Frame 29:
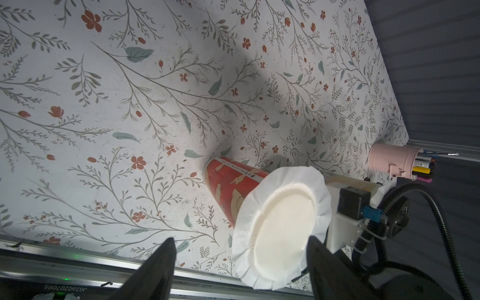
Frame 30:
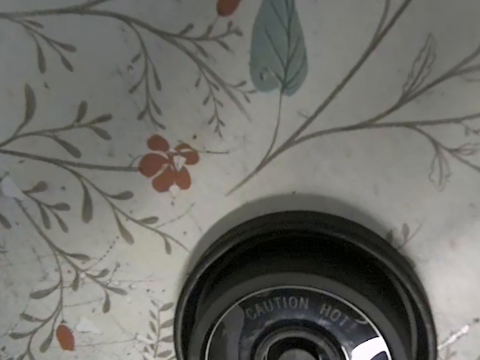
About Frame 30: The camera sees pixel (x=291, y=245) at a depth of 13 cm.
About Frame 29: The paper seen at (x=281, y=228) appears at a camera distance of 15 cm.
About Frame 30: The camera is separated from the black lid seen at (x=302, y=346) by 13 cm.
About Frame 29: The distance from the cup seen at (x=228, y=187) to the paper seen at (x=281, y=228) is 7 cm.
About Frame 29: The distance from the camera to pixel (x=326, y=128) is 44 cm.
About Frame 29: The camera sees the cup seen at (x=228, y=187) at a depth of 20 cm.
